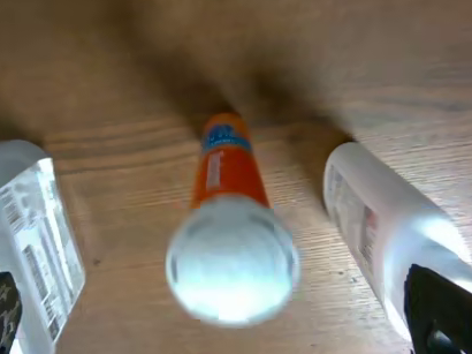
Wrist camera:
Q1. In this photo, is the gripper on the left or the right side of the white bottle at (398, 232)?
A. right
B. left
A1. B.

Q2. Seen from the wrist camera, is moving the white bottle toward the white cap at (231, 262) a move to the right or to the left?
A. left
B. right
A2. A.

